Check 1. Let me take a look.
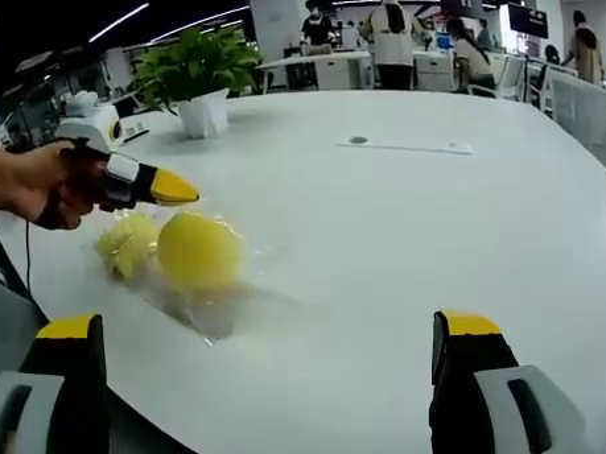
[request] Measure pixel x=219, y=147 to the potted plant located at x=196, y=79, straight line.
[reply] 20.3 cm
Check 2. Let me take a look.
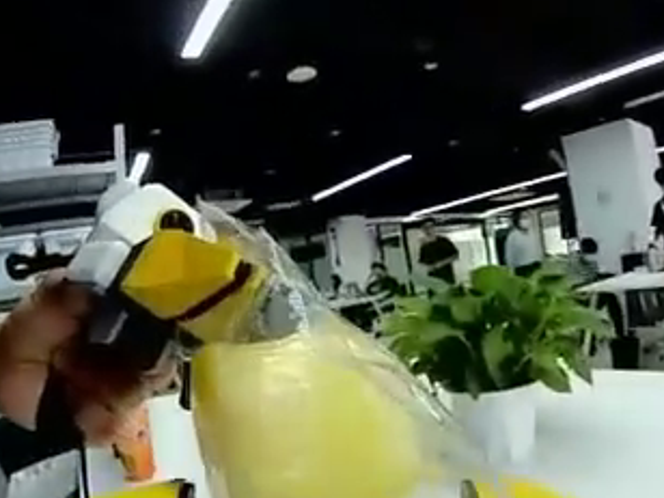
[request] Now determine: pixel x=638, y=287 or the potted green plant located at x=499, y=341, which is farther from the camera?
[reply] pixel x=638, y=287
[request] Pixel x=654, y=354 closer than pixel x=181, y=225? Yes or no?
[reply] no
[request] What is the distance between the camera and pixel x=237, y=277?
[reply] 13.2 cm
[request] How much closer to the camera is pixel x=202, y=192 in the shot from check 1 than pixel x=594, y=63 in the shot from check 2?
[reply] 299.3 cm
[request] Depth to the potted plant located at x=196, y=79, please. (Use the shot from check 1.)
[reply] 62.1 cm
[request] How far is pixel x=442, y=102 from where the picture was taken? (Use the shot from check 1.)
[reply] 78.6 cm
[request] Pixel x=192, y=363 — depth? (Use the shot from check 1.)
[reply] 22.2 cm
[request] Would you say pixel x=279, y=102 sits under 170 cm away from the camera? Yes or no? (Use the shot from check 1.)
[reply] yes
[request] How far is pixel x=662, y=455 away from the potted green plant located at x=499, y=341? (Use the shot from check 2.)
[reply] 32.9 cm
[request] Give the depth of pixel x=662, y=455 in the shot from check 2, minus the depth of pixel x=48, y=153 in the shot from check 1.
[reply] 30.7 cm
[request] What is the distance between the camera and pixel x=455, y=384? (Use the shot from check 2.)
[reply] 66.9 cm
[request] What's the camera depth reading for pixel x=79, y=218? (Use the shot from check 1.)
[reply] 23.9 cm
